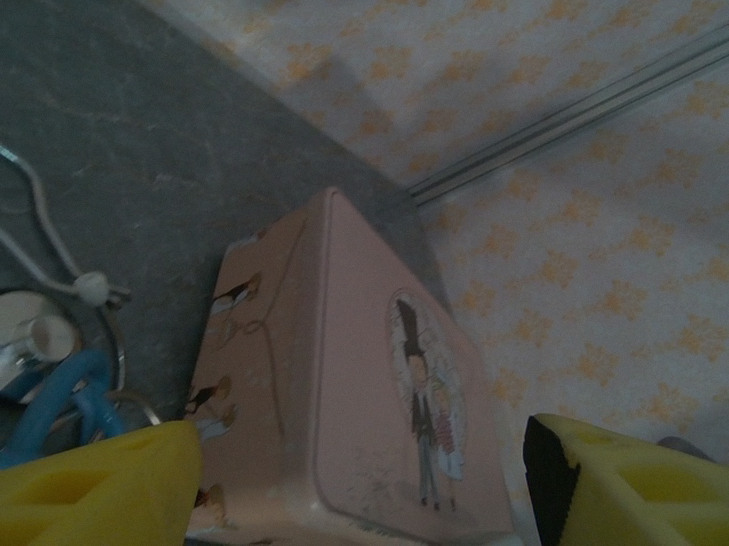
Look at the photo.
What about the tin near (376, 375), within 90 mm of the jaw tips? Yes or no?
No.
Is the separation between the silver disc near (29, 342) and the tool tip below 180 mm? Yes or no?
Yes.
